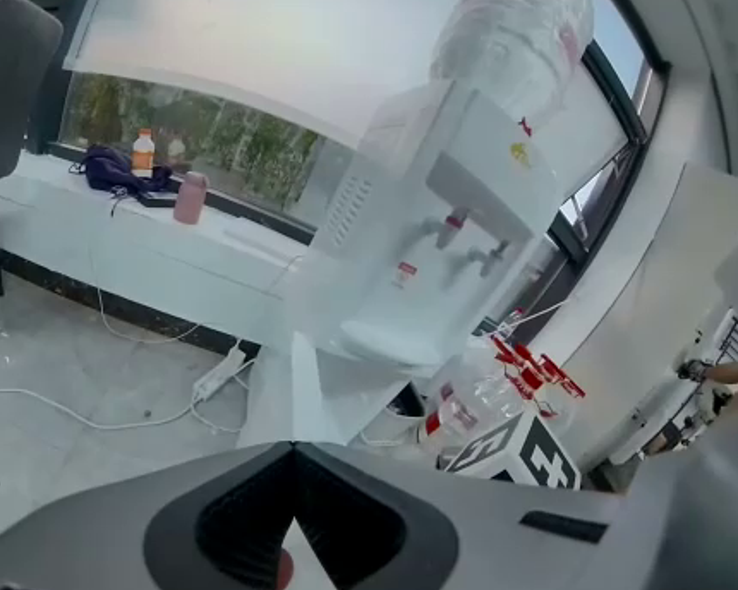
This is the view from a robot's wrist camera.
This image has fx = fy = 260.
point (139, 306) depth:
23.4 inches.
distance camera to point (467, 333):
20.4 inches.
point (431, 156) distance from viewpoint:
12.5 inches.
camera range to point (239, 179):
33.6 inches.
point-to-point distance point (272, 352)–point (107, 216):
23.4 inches.
point (107, 216) distance from lens:
18.1 inches.
